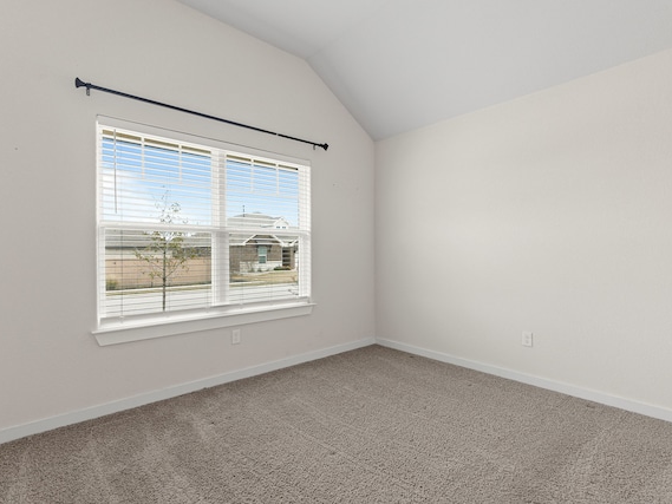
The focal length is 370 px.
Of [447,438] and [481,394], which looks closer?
[447,438]

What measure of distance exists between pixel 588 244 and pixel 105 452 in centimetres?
344

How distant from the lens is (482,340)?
3.38 meters

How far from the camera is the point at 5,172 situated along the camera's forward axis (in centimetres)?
217

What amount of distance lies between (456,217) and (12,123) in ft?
11.2

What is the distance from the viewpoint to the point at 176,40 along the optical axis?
281 cm

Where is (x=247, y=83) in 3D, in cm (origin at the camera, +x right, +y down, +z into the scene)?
(-77, -148, 322)

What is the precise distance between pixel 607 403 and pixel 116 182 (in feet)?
12.6

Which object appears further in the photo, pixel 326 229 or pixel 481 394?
pixel 326 229

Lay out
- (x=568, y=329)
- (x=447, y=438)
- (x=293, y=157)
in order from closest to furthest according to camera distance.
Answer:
(x=447, y=438), (x=568, y=329), (x=293, y=157)

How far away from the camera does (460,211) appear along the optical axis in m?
3.55

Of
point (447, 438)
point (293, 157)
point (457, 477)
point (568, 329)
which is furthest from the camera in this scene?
point (293, 157)

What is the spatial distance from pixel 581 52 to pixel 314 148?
7.57 ft

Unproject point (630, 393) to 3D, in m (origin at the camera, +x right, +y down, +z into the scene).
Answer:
(2.06, 0.99, 2.53)

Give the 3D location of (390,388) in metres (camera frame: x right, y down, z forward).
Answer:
(0.44, 1.12, 2.98)

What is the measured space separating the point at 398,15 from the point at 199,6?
156 centimetres

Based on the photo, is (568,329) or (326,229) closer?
(568,329)

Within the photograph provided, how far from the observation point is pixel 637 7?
2.23 meters

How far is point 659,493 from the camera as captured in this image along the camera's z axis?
5.48 feet

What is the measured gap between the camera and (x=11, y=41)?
2184mm

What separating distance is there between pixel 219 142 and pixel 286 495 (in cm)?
254

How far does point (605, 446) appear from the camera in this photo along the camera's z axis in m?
2.07

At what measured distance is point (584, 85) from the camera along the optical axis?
107 inches
